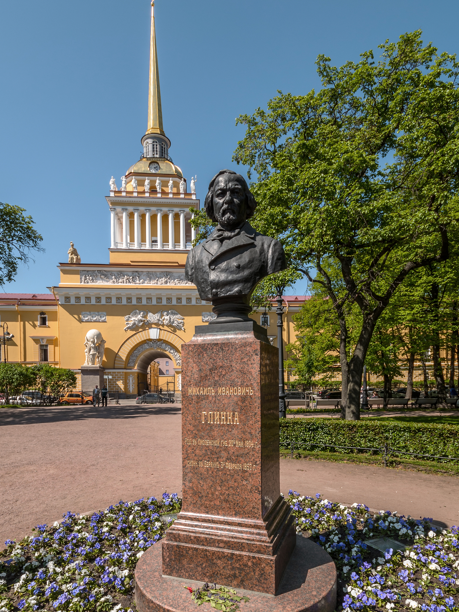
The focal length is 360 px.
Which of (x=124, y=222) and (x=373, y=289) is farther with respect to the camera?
(x=124, y=222)

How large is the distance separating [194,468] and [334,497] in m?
4.19

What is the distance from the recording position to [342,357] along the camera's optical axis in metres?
13.7

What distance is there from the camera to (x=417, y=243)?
1060 centimetres

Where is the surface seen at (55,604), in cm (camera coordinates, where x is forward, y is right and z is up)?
(317, -166, -284)

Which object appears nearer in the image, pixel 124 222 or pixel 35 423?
pixel 35 423

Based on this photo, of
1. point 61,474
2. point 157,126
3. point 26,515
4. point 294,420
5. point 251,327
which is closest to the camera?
point 251,327

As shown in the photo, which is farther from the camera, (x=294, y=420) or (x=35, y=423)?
(x=35, y=423)

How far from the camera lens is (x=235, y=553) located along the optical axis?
9.99 feet

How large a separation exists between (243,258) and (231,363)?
3.87ft

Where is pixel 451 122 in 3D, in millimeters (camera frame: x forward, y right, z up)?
(10898, 6379, 5267)

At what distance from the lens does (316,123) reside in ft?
44.5

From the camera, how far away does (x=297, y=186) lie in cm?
1177

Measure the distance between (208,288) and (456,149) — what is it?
9.56 m

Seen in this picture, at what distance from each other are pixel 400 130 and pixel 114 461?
42.6ft

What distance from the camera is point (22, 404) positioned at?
25688 millimetres

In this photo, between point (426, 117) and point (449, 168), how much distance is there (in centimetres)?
191

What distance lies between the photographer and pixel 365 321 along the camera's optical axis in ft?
41.3

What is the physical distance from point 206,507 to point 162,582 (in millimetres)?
744

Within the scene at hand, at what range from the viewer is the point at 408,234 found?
10.8 metres

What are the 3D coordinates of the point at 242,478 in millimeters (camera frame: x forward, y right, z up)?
(3288, 125, -1632)

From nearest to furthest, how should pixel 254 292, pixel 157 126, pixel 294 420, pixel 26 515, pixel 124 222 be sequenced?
pixel 26 515 < pixel 294 420 < pixel 254 292 < pixel 124 222 < pixel 157 126

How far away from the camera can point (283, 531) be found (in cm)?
340
